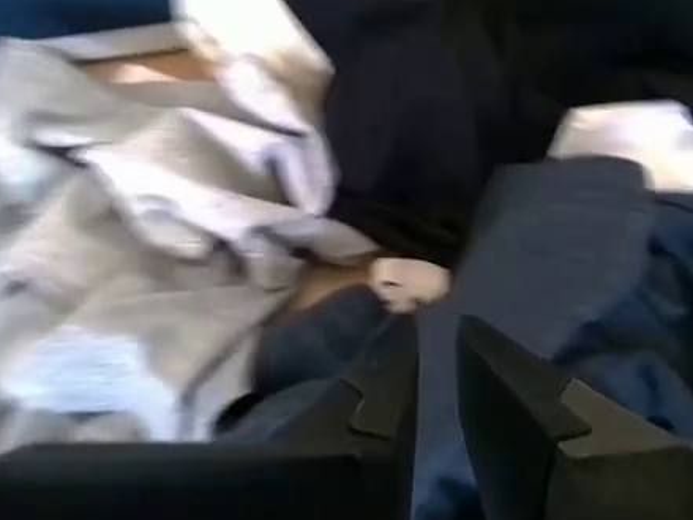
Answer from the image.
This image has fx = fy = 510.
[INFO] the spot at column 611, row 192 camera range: 6.7 in
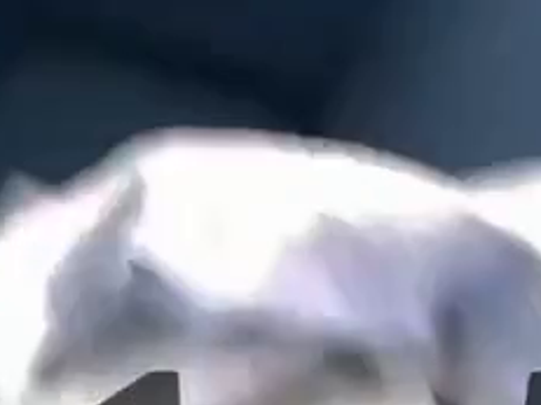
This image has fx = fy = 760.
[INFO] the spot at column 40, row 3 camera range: 19.0 in
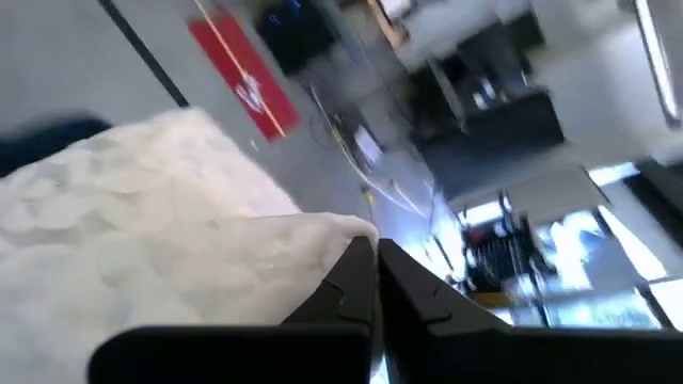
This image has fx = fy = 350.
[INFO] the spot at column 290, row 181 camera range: 95.5 in
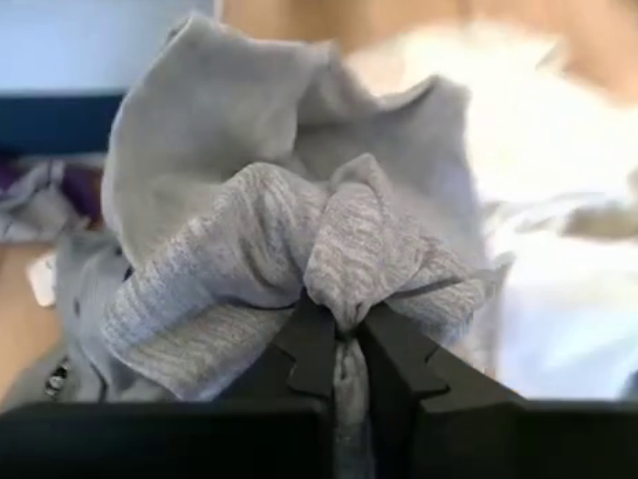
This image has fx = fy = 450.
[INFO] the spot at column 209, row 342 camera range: 4.0 in
